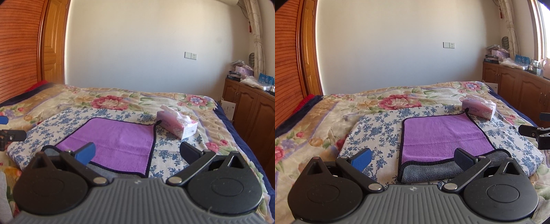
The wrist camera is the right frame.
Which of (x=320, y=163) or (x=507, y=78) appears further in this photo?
(x=507, y=78)

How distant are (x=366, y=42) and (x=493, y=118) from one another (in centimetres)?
167.7

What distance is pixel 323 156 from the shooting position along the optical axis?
35.9 cm

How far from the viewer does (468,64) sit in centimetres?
165.7

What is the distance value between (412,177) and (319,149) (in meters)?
0.38

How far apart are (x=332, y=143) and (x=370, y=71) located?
141.3 cm

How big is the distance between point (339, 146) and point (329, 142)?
0.07 m

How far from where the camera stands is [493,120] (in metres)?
0.49

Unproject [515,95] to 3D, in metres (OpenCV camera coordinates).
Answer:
(1.169, -0.268, 1.096)

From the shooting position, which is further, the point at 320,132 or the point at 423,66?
the point at 423,66

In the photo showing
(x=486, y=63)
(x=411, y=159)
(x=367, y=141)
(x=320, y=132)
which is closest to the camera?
(x=411, y=159)

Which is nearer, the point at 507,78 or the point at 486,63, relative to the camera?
the point at 507,78

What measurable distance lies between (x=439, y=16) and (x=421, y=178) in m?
1.88

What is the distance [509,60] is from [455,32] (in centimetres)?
82.7

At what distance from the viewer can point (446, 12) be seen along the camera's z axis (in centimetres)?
126.8

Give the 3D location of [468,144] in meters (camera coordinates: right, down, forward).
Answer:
(0.168, 0.077, 0.361)

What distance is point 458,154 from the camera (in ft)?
0.41

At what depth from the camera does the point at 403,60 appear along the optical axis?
1.58 meters

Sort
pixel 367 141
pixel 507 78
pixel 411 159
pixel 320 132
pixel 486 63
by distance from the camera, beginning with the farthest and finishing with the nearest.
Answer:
pixel 486 63 → pixel 507 78 → pixel 320 132 → pixel 367 141 → pixel 411 159

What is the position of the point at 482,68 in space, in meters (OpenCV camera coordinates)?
(1.075, -0.797, 1.688)

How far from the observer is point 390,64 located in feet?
5.21

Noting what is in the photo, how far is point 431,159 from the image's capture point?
12.18 inches

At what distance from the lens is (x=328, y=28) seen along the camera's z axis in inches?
46.04
